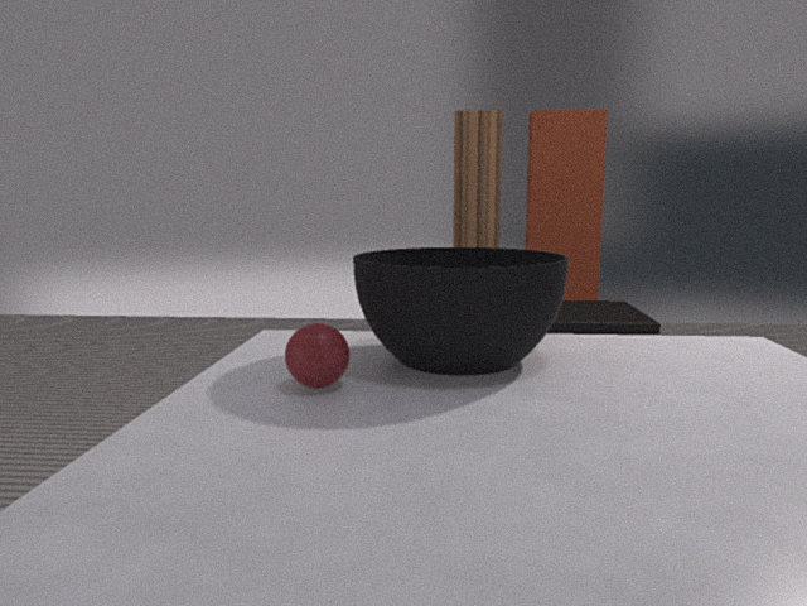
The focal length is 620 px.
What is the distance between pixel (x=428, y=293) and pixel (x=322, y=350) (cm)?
about 11.9 cm
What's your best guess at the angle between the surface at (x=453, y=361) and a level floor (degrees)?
about 50 degrees
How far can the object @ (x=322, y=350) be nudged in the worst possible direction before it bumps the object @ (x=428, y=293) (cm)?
about 4.5 cm
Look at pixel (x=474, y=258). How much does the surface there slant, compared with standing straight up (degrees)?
about 2 degrees
